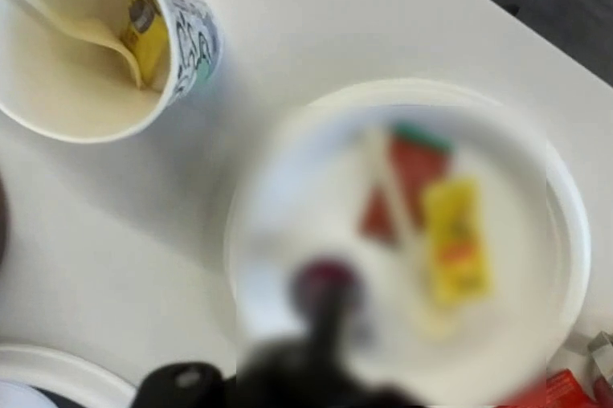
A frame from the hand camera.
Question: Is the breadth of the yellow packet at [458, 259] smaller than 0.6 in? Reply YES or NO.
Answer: NO

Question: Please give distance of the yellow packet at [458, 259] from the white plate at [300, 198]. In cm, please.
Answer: 10.7 cm

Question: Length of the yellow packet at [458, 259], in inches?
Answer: 3.2 in

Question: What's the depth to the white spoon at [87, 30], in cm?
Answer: 28.5 cm

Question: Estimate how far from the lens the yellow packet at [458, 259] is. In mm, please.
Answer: 378 mm

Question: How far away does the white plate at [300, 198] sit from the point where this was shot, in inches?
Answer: 14.5 in

